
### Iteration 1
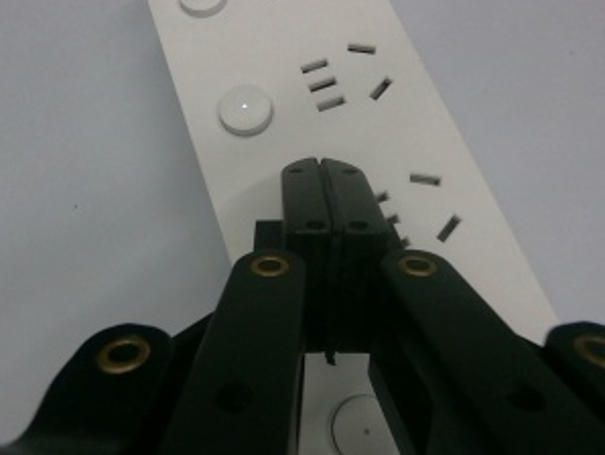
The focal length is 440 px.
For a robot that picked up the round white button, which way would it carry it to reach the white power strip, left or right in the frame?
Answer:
Right.
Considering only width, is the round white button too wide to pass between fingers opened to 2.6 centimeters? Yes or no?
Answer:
No.

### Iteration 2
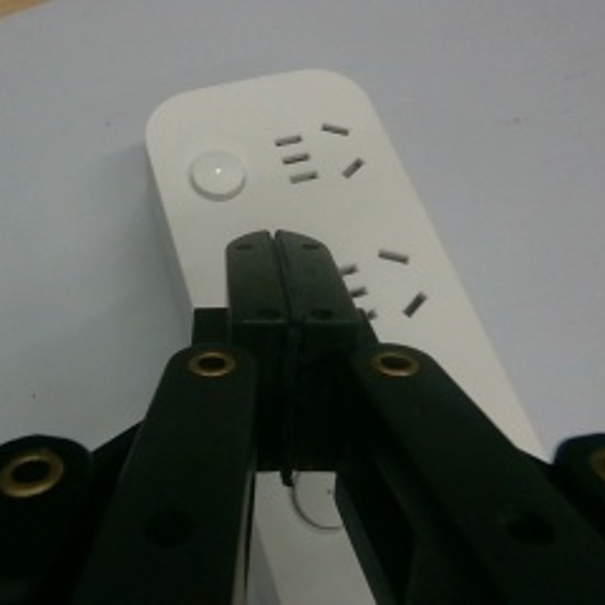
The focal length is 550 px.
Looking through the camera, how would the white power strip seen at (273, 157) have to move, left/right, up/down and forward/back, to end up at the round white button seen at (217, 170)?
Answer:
Left 1.5 centimeters, then down 0.5 centimeters, then back 0.4 centimeters.
